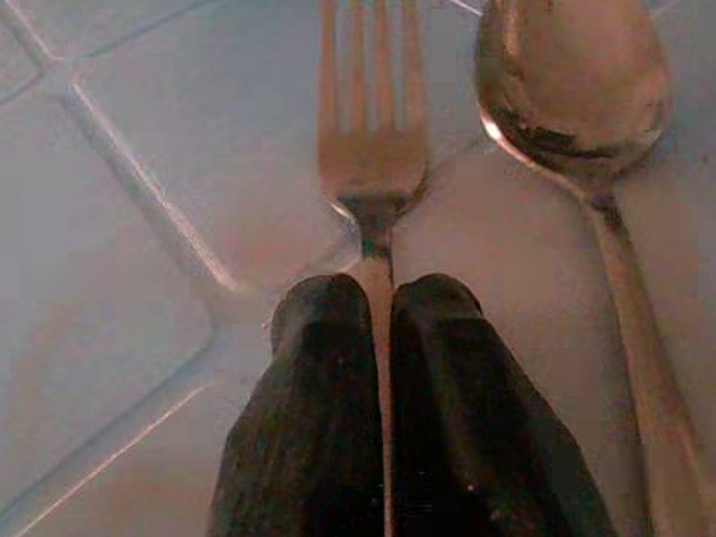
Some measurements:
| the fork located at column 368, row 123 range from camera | 0.140 metres |
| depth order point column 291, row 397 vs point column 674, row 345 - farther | point column 674, row 345 |
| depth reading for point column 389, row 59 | 0.155 metres |
